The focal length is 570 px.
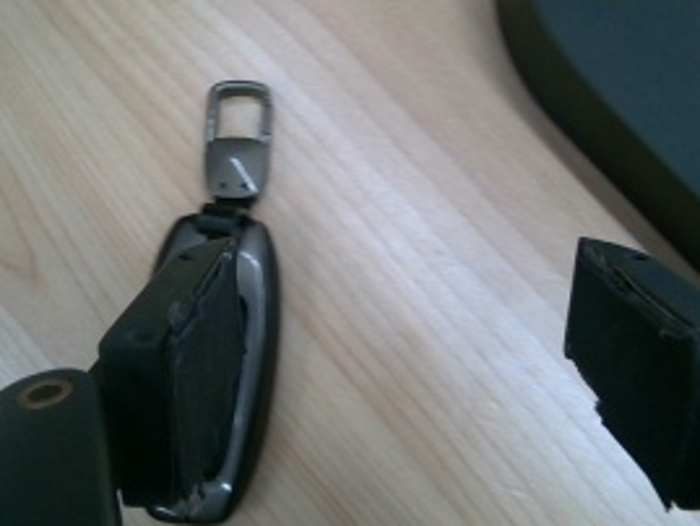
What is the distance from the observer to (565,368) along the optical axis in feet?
0.589

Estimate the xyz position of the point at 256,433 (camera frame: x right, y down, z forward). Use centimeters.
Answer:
(-2.7, 4.9, 16.4)

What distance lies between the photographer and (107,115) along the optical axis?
7.57 inches

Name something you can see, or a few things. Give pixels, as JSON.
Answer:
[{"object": "key fob", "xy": [243, 311]}]

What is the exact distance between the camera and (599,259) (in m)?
0.088

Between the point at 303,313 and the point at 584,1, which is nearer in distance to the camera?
the point at 303,313

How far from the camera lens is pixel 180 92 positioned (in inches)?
7.64

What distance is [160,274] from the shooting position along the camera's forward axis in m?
0.085

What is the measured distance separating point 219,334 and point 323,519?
0.363ft

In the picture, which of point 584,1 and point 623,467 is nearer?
point 623,467

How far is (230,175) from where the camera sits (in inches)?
7.11

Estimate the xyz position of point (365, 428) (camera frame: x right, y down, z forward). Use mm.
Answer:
(5, 51, 176)

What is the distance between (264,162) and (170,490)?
0.127m

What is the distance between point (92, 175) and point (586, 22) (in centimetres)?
18.3

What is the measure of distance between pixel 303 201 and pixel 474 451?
9.6 cm

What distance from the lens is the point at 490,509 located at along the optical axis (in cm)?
17.3

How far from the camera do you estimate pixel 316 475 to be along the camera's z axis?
0.174 meters

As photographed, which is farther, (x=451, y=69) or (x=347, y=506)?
(x=451, y=69)
